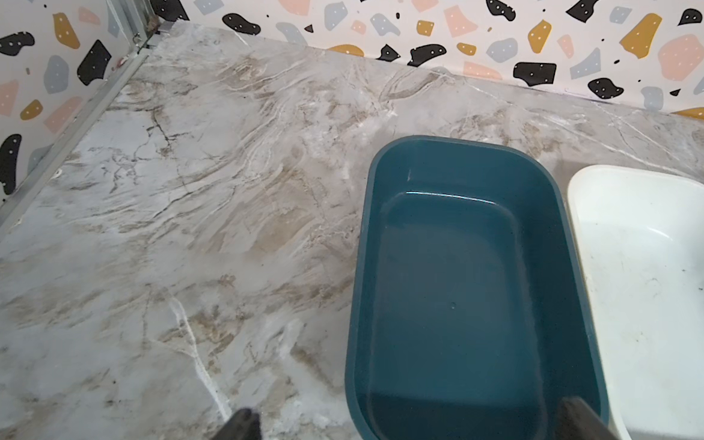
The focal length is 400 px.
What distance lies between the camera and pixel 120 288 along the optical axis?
1.132ft

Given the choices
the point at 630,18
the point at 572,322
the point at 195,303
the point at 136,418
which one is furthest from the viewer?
the point at 630,18

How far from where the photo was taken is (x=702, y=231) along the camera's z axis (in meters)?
0.333

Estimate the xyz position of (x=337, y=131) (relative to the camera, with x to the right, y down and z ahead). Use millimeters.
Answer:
(-13, -90, 440)

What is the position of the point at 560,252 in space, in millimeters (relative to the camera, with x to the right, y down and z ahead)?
(164, 24, 298)

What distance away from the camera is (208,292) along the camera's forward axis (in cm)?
34.4

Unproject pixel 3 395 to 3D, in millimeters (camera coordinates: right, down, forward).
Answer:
(-228, 108, 306)

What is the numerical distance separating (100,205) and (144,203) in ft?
0.118

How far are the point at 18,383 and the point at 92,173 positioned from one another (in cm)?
17.2

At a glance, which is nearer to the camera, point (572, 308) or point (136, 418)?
point (572, 308)

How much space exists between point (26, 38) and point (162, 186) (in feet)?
0.659

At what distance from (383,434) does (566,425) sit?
22.5cm

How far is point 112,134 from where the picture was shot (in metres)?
0.430

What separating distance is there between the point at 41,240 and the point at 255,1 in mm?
332

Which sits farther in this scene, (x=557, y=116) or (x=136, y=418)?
(x=557, y=116)

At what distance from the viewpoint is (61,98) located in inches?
19.00

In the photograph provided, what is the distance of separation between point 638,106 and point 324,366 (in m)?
0.519

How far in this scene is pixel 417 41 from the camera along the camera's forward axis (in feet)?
1.652

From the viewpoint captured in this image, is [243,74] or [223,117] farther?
[243,74]

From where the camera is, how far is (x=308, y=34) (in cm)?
52.8

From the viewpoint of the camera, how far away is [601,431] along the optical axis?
0.077 m

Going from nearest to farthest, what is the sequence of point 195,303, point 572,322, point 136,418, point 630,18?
point 572,322
point 136,418
point 195,303
point 630,18

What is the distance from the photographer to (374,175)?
33.0cm
